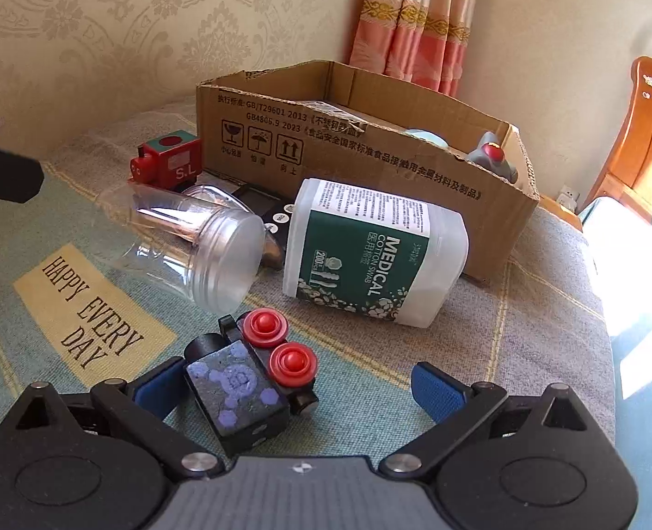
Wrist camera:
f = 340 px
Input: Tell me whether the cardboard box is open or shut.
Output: The cardboard box is open at the top.
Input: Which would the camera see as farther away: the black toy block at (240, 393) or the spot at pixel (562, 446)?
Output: the black toy block at (240, 393)
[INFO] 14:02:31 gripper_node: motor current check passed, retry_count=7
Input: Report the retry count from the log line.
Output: The retry count is 7.
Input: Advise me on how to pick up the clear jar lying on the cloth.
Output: Grip it gently around its sides without squeezing hard, and keep it steady so it doesn't roll.
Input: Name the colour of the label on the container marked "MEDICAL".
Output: The label is mostly dark green, with a white section of printed text.
